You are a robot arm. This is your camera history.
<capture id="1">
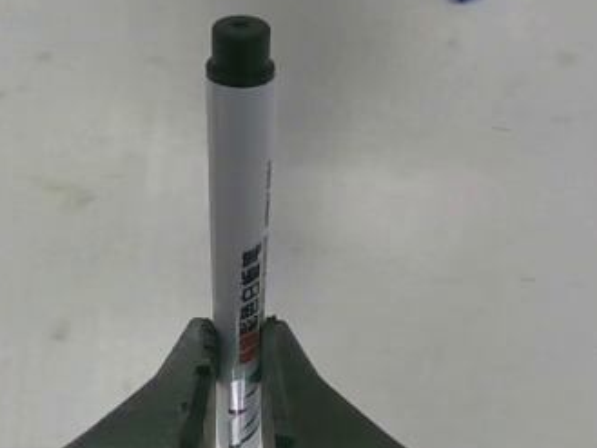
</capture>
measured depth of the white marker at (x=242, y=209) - 4.7 inches.
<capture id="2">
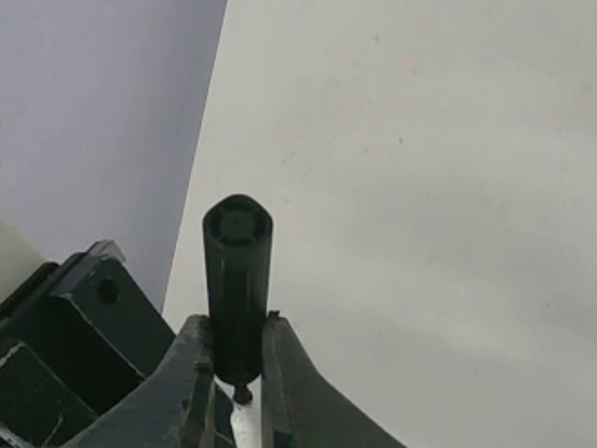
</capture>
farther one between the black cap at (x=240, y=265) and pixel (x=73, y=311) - Pixel (x=73, y=311).
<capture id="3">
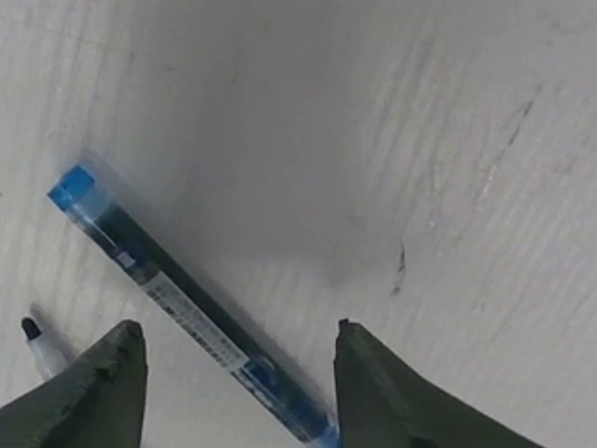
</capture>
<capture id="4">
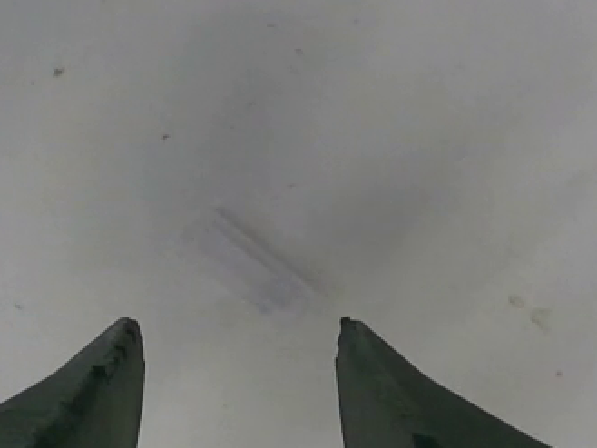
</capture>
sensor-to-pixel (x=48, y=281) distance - 7.1 inches.
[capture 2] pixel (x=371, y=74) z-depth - 21.2 inches.
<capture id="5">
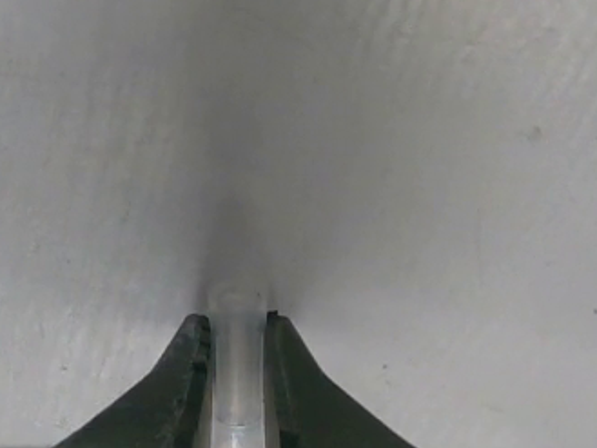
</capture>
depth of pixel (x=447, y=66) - 5.1 inches.
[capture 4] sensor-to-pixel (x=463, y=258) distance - 8.4 inches.
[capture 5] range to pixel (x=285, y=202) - 5.5 inches.
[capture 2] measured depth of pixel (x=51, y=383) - 7.4 inches.
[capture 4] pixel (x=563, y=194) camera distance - 8.4 inches.
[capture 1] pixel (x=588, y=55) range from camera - 6.8 inches.
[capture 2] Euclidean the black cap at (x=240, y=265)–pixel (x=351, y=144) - 16.7 inches.
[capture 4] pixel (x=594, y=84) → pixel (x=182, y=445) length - 6.3 inches.
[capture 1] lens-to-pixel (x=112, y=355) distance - 8.6 inches.
